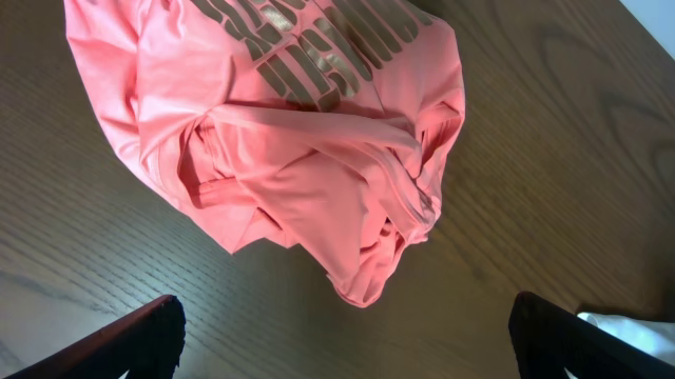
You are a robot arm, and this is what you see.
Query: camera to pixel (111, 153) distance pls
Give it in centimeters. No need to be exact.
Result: 26
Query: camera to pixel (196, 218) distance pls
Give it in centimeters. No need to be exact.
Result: 26
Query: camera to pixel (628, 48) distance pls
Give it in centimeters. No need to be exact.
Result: 39
